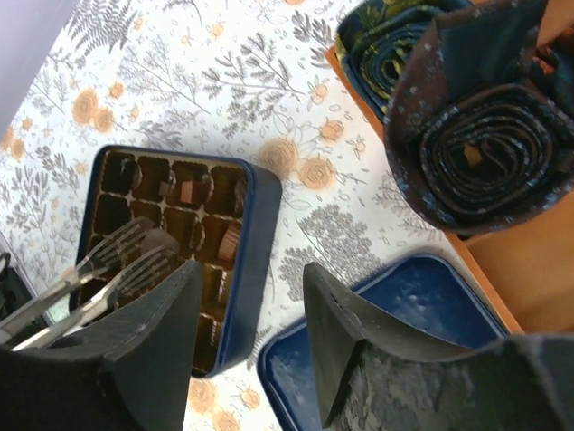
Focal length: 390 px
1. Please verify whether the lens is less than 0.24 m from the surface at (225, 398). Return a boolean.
false
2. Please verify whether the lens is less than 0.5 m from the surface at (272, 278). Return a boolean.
true
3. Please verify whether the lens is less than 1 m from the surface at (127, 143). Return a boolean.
true
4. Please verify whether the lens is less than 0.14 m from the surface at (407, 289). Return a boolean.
false
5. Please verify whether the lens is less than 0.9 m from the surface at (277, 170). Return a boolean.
true
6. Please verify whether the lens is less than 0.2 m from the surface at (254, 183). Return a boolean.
false
